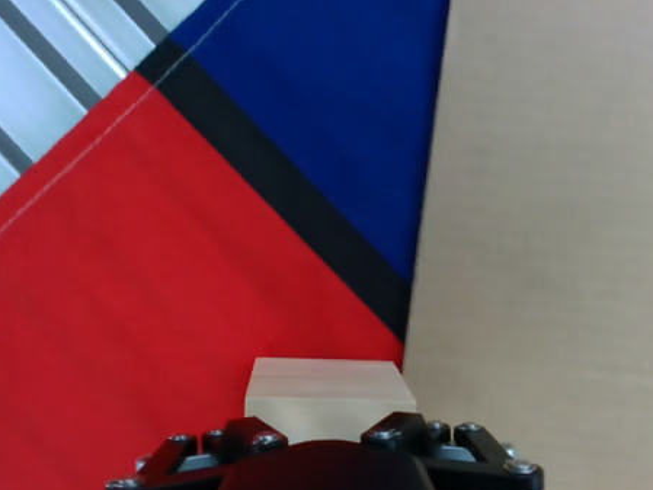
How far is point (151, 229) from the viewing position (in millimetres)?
270

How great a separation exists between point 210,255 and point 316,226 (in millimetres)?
46

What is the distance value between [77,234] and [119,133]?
0.04 meters

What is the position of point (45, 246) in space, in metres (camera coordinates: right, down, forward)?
(-0.114, 0.001, 0.267)

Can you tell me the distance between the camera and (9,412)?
0.27 metres

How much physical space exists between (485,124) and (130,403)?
0.622 ft

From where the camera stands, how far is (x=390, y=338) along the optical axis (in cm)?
28.0

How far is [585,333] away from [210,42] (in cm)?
19.9

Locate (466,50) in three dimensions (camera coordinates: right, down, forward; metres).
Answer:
(0.058, -0.081, 0.276)

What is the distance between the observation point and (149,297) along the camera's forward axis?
27.2 cm

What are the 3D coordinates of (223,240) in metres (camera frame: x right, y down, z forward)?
(-0.043, -0.002, 0.272)

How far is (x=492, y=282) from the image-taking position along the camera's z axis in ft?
0.92

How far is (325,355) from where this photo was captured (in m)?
0.28

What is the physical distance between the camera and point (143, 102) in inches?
10.47

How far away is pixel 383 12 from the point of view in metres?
0.27

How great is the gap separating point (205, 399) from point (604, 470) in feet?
0.57

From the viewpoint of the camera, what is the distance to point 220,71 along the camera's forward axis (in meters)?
0.27

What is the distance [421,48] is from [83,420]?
0.21 m
